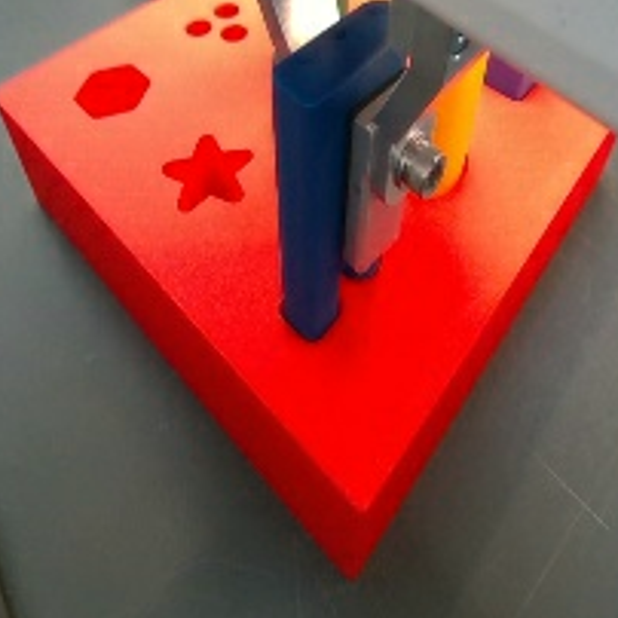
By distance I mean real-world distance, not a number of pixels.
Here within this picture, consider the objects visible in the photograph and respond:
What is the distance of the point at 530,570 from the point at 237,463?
114 millimetres

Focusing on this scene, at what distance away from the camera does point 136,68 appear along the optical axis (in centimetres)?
24.6

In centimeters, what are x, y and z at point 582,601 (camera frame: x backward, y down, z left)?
(-16.6, 7.7, -9.6)

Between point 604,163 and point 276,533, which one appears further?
point 604,163

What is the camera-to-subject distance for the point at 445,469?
0.190 meters

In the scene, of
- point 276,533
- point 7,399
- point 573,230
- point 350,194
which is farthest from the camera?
point 573,230

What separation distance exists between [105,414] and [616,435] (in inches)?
8.43

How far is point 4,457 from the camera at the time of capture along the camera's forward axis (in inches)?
7.61

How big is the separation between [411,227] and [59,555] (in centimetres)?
16.2

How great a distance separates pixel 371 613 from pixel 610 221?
205mm

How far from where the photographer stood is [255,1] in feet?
0.913

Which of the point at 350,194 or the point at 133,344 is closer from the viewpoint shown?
the point at 350,194

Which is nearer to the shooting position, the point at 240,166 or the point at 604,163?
the point at 240,166

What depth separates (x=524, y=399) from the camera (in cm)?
20.5

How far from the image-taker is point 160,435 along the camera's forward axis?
0.649ft

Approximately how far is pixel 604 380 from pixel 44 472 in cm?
23.8

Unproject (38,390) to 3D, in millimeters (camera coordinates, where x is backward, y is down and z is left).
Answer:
(-209, 27, 118)

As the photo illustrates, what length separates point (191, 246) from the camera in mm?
186

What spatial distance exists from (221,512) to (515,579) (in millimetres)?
109

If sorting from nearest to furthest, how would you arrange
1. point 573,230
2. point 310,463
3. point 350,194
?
point 350,194 → point 310,463 → point 573,230

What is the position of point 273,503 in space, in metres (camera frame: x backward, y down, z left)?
(-0.184, 0.056, 0.013)

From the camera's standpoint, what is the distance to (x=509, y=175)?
0.208 meters

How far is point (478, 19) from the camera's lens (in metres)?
0.069
